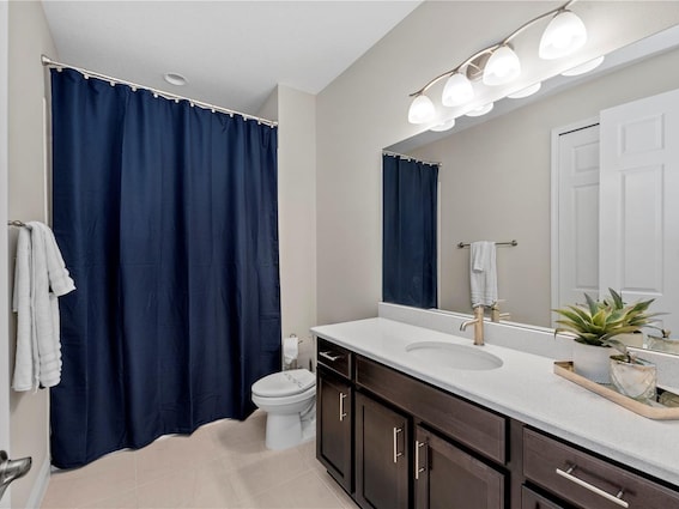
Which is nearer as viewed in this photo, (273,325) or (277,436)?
(277,436)

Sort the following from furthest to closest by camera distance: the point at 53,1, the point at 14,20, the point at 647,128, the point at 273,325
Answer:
the point at 273,325, the point at 53,1, the point at 14,20, the point at 647,128

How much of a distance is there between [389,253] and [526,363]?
1032 millimetres

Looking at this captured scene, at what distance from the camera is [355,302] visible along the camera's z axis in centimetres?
233

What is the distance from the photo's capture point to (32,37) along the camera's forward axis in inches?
62.7

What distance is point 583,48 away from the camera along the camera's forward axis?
1205 millimetres

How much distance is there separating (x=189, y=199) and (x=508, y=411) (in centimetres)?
220

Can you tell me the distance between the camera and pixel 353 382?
1.53m

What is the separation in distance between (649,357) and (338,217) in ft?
6.11

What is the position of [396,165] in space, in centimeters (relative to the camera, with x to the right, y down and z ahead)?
(35, -54, 203)

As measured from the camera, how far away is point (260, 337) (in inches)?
99.3

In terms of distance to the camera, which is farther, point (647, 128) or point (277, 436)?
point (277, 436)

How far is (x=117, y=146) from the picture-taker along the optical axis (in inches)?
82.9

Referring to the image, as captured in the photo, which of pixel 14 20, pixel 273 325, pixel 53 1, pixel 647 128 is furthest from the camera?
pixel 273 325

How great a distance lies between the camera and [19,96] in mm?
1403

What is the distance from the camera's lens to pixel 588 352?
1035 mm

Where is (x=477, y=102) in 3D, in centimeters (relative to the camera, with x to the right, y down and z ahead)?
(65, -72, 156)

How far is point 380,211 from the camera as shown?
214 cm

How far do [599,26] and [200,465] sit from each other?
2797 millimetres

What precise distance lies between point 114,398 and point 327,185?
2046mm

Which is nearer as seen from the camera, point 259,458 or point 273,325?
point 259,458

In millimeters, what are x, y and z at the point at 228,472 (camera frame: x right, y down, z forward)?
(-641, 1251, 1881)

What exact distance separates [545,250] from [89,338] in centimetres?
249
